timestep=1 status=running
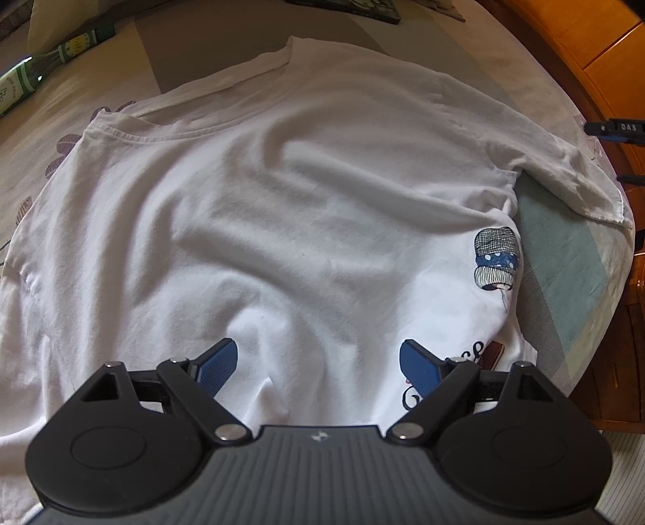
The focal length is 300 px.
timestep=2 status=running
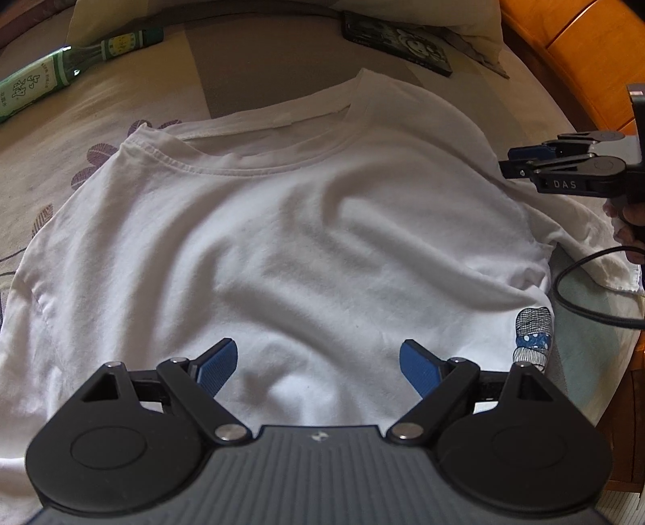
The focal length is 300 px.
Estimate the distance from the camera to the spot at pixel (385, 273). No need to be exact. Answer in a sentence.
From the viewpoint of this photo, the spot at pixel (385, 273) is 20 centimeters away.
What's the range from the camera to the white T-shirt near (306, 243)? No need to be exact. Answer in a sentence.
From where the picture was taken, the white T-shirt near (306, 243) is about 19 centimeters away.
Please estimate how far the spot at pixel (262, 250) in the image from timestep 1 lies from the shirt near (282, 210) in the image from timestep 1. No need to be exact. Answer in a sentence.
The direct distance between the spot at pixel (262, 250) in the image from timestep 1 and the shirt near (282, 210) in the image from timestep 1 works out to 3 centimeters.
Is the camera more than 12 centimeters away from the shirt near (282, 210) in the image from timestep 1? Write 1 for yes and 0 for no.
1
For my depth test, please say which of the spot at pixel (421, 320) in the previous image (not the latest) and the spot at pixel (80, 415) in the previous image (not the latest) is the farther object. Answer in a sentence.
Measured from the camera, the farther of the spot at pixel (421, 320) in the previous image (not the latest) and the spot at pixel (80, 415) in the previous image (not the latest) is the spot at pixel (421, 320) in the previous image (not the latest).
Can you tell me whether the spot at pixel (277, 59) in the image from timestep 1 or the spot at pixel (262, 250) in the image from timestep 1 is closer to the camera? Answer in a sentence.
Of the two, the spot at pixel (277, 59) in the image from timestep 1 and the spot at pixel (262, 250) in the image from timestep 1, the one nearest the camera is the spot at pixel (262, 250) in the image from timestep 1.
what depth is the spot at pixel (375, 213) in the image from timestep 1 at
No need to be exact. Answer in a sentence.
Seen from the camera, the spot at pixel (375, 213) in the image from timestep 1 lies at a depth of 21 centimeters.
